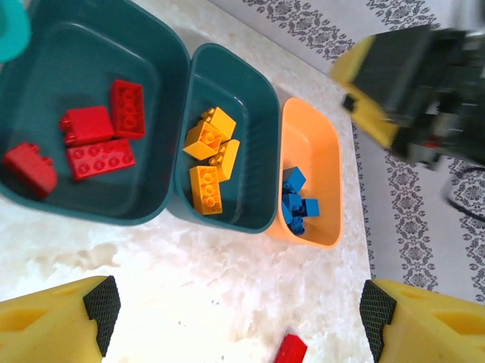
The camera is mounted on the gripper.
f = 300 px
Tell me the gap between the fingertips and the red lego brick at pixel (32,169).
0.25 meters

Robot self-check: advance 0.5 meters in gripper direction; still short of the orange lego at pixel (204,181)?
nope

Looking at the image, is the orange lego at pixel (204,181) situated on the gripper's left or right?
left

